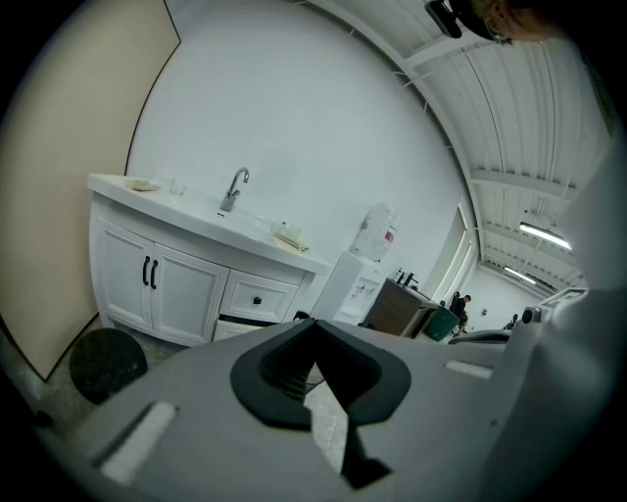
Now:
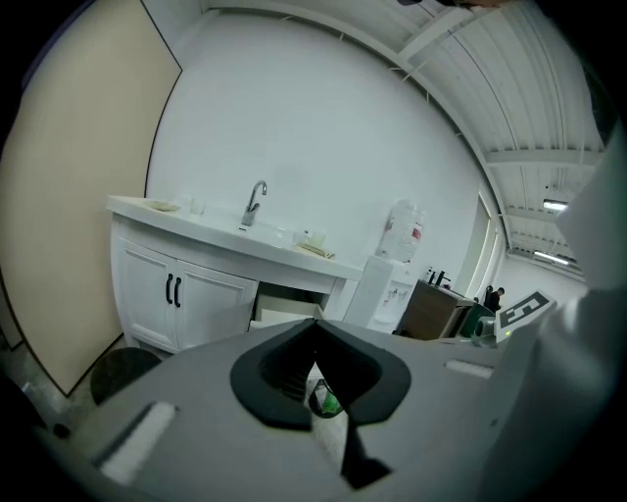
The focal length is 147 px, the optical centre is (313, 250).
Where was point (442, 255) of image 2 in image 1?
[412, 258]
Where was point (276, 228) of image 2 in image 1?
[255, 217]
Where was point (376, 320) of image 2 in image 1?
[343, 312]
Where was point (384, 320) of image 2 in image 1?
[350, 312]
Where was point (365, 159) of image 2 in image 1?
[351, 158]
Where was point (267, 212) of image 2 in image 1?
[247, 199]
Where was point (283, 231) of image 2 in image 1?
[261, 220]
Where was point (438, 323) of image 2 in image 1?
[402, 320]
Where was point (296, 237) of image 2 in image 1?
[273, 227]
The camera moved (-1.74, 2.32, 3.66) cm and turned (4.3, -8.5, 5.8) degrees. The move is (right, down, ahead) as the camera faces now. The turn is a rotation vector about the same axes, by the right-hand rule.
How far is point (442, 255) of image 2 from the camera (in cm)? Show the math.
Match in image 1: (412, 258)
Lens distortion: too large to triangulate
Depth ≈ 145.0 cm
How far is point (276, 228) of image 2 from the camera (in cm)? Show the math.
Match in image 1: (255, 217)
Lens distortion: small
Without the rotation = (255, 217) rotated by (-4.3, 8.5, -5.8) degrees = (277, 234)
Parallax in y = 234 - 228 = 6 px, too small to triangulate
Depth ≈ 88.8 cm
